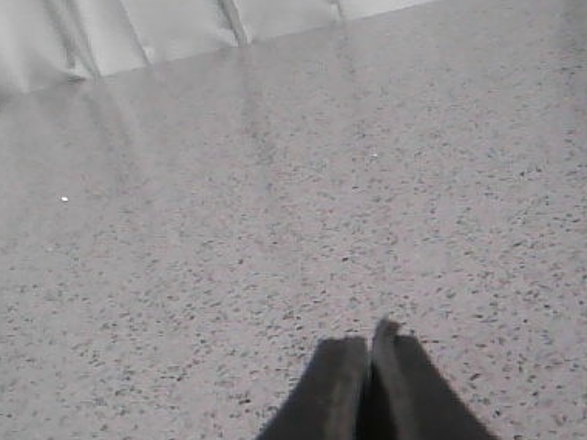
Of the point at <13, 39> and the point at <464, 346>, the more distant from the viewpoint is the point at <13, 39>.
Of the point at <19, 283> and the point at <430, 417>, the more distant from the viewpoint is the point at <19, 283>.
Of the point at <241, 323> and the point at <87, 199>, the more distant from the viewpoint is the point at <87, 199>.
